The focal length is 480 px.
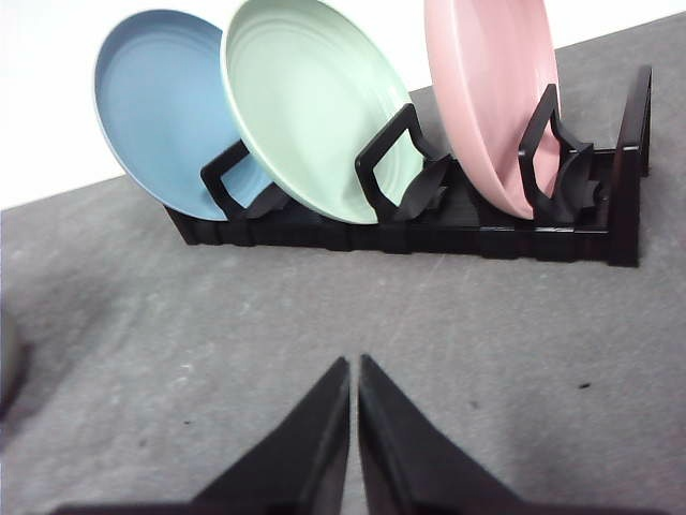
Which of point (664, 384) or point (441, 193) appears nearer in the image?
point (664, 384)

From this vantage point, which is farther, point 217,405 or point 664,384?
point 217,405

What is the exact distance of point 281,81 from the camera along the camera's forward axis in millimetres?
387

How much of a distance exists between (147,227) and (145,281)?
5.15 inches

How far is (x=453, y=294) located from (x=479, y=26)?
18.0cm

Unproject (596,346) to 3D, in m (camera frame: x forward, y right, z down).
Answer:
(0.253, 0.127, 0.047)

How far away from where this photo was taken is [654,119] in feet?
1.39

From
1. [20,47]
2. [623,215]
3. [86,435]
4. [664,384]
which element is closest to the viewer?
[664,384]

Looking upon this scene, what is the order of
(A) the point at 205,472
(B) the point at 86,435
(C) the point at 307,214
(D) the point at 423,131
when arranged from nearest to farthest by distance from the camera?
(A) the point at 205,472, (B) the point at 86,435, (C) the point at 307,214, (D) the point at 423,131

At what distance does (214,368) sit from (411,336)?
0.13 meters

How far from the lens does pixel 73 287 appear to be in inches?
19.67

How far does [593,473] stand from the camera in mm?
203

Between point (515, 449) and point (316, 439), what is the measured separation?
16.8 centimetres

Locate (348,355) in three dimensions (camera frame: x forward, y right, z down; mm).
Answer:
(301, -2, 62)

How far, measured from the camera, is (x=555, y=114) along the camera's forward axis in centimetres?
35.9

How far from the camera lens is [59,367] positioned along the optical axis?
0.39 metres

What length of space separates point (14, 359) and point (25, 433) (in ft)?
0.21

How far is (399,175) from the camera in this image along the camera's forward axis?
42.2 centimetres

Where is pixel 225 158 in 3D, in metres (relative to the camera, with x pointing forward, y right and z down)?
(0.454, -0.119, -0.091)

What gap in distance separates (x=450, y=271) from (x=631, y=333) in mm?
118

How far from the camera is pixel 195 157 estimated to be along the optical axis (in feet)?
1.55

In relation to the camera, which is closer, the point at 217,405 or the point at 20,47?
the point at 217,405

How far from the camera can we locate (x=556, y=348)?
259 mm
